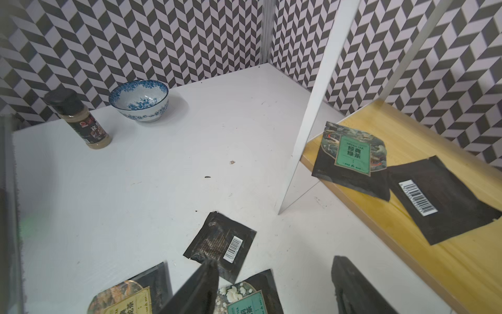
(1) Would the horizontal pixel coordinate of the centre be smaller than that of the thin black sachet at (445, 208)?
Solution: Yes
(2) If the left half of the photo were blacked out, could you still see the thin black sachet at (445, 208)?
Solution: Yes
